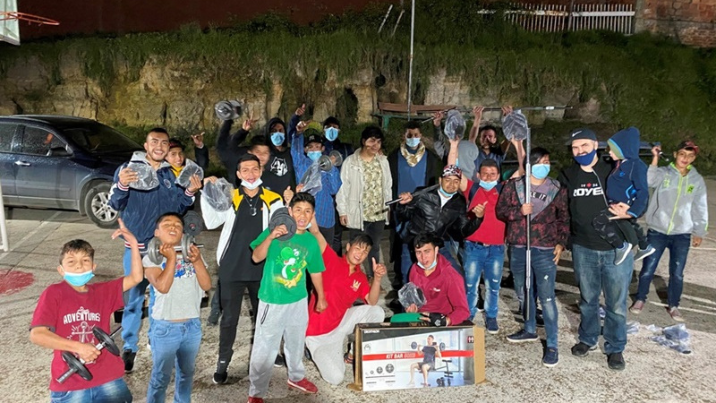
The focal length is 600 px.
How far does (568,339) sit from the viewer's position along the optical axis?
5.34 meters

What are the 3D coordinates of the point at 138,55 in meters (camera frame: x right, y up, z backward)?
(-5.07, 3.38, -13.84)

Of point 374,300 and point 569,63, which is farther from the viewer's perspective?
point 569,63

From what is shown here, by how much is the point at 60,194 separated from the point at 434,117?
6.14 meters

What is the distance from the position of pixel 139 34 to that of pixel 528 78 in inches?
370

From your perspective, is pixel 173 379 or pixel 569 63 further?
pixel 569 63

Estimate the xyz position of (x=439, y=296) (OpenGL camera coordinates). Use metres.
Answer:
(0.65, -0.75, -4.75)

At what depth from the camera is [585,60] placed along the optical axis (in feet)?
48.0

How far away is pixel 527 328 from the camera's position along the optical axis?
5.24 meters

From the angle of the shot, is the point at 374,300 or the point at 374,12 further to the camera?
the point at 374,12

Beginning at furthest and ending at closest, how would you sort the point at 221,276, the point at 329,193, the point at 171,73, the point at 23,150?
the point at 171,73 > the point at 23,150 > the point at 329,193 > the point at 221,276

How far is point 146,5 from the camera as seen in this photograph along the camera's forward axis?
606 inches

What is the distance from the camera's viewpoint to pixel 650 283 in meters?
6.29

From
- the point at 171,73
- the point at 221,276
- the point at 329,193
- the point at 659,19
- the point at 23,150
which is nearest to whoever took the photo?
the point at 221,276

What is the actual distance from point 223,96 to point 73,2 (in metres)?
4.88

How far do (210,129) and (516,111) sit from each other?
32.4ft

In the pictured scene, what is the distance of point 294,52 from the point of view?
13.9m

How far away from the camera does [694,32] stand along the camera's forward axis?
16.8m

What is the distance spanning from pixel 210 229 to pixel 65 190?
5.63 metres

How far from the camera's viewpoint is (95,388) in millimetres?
3205

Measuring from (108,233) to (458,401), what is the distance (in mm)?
6388

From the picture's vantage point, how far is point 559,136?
1412cm

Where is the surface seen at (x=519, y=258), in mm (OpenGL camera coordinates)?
(1373, -483, -5105)
